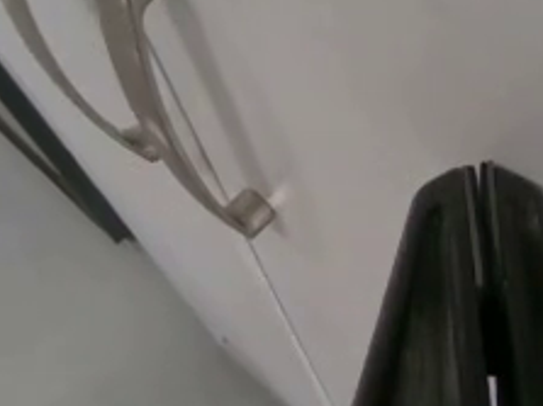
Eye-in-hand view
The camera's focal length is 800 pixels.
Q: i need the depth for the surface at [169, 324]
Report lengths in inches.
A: 40 in.
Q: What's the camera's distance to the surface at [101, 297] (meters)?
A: 1.06 m.
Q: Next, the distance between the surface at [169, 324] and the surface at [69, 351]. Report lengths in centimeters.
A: 13 cm.
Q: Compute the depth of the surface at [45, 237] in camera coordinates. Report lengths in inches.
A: 44 in.
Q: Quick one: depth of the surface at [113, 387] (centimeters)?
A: 100 cm.
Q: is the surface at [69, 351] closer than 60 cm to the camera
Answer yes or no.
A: No.
